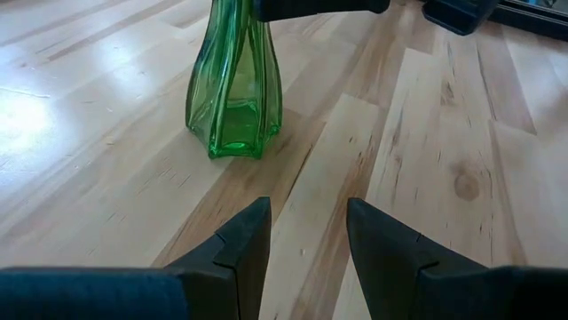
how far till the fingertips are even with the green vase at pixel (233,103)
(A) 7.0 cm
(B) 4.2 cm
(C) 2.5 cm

A

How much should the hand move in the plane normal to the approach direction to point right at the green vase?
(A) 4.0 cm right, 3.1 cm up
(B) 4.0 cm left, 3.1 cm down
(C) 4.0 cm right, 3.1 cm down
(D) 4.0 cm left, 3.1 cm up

D

